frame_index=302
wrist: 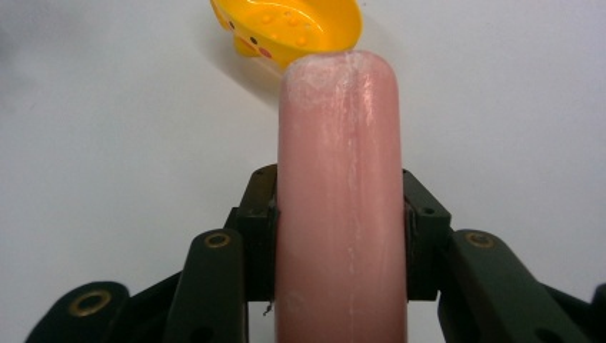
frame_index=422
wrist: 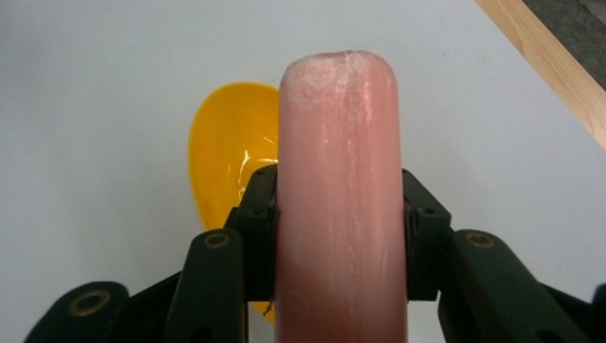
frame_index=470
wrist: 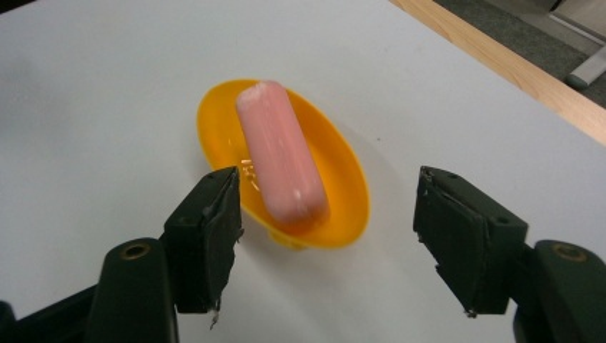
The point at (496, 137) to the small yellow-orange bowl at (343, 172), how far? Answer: 13.7 cm.
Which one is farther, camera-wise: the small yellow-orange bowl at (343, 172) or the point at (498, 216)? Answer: The small yellow-orange bowl at (343, 172).
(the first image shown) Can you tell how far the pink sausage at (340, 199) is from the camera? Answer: 7.2 cm.
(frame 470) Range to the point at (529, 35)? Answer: 115.1 cm.
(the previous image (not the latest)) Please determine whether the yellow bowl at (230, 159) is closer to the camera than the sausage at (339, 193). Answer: No.
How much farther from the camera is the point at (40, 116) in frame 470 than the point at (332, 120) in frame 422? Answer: 18.7 cm.
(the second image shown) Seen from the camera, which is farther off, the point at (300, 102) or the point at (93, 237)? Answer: The point at (93, 237).
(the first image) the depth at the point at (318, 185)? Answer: 7.3 cm.
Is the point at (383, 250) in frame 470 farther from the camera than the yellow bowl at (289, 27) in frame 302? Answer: No.
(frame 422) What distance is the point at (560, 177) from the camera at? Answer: 20.6 cm.
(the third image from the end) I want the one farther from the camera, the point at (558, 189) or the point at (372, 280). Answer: The point at (558, 189).
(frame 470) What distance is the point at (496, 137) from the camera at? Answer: 24.3 cm.
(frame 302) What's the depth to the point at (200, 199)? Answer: 21.4 cm.
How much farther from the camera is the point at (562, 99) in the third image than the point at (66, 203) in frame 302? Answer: 5.4 cm.
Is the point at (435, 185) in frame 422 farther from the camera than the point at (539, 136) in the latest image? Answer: No.
